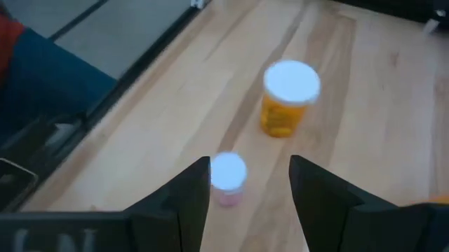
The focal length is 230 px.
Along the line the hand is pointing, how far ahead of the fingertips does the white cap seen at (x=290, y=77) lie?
Estimated 85 mm.
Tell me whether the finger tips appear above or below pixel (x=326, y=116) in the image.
The finger tips appear below pixel (x=326, y=116) in the image.
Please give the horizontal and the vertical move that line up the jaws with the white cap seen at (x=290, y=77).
39 mm to the right and 31 mm up to line up with the white cap seen at (x=290, y=77).
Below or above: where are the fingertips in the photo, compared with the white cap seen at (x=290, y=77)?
In the photo, the fingertips are below the white cap seen at (x=290, y=77).
